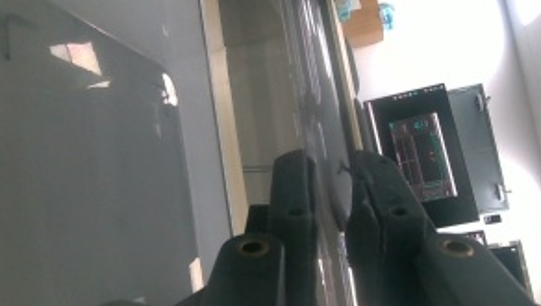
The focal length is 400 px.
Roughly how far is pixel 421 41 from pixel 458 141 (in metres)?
2.529

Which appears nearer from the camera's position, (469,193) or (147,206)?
(147,206)

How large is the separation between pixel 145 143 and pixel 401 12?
13.605 ft

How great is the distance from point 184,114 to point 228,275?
268 millimetres

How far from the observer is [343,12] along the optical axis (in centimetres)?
182.3

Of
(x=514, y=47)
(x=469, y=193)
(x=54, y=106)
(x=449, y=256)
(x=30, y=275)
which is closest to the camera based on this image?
(x=449, y=256)

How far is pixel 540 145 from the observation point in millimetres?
3579

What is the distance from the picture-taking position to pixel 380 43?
394.5 centimetres

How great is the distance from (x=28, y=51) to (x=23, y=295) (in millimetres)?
106

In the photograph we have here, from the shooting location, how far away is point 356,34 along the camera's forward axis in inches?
157.48

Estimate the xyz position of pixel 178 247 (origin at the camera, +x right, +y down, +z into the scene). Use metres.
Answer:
(-0.061, 0.063, 0.273)

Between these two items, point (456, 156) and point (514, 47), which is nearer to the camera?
point (456, 156)

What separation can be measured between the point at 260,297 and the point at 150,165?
21.9 centimetres

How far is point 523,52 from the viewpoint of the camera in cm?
359.1

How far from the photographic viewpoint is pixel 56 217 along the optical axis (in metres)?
0.184

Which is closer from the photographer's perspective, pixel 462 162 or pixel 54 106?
pixel 54 106

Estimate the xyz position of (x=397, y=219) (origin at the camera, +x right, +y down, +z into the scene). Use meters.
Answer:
(0.023, 0.012, 0.072)

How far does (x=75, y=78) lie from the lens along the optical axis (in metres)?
0.214

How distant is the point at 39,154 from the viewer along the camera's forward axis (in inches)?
7.20

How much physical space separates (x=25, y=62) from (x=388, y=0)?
13.958ft

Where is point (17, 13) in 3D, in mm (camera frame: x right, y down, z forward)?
(-113, -62, 188)

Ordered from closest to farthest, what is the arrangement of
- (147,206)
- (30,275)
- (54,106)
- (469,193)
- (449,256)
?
(449,256), (30,275), (54,106), (147,206), (469,193)

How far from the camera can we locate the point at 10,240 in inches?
6.28
